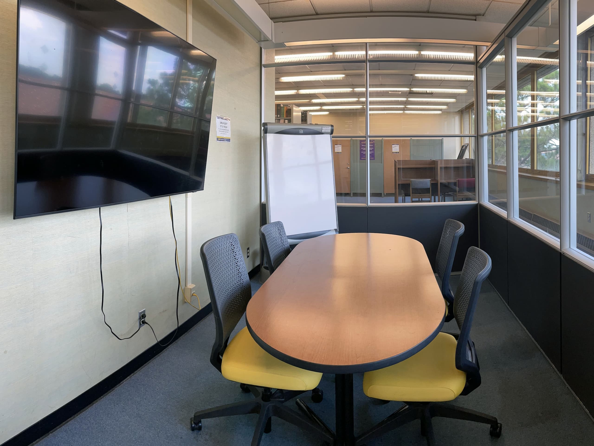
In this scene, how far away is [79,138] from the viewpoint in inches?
72.6

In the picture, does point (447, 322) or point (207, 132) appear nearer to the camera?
point (447, 322)

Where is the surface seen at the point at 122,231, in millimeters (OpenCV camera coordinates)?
(-1144, 56, 2422)

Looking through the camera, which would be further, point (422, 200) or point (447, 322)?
point (422, 200)

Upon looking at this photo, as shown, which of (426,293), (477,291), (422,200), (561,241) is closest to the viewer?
(477,291)

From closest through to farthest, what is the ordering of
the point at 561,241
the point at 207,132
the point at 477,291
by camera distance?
the point at 477,291, the point at 561,241, the point at 207,132

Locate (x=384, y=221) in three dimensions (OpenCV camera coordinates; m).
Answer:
(1.09, -0.02, 4.59)

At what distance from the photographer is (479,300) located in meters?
3.68

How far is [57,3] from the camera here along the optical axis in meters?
1.64

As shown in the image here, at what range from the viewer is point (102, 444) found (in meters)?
1.88

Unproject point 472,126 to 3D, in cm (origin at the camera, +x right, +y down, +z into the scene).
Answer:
(220, -120, 461)

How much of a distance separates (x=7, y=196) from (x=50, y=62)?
64 centimetres

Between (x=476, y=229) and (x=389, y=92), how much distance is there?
2013 mm

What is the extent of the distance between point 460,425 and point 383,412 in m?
0.40

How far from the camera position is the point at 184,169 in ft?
9.23

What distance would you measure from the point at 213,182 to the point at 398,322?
256 cm

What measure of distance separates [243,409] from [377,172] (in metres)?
3.44

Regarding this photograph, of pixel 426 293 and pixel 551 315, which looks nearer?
pixel 426 293

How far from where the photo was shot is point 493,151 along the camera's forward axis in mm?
4129

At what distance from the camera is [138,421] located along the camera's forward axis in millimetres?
2047

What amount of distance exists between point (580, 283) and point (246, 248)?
3.24 meters

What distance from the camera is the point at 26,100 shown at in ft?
5.16

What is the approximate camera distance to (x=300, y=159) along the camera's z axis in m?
4.28
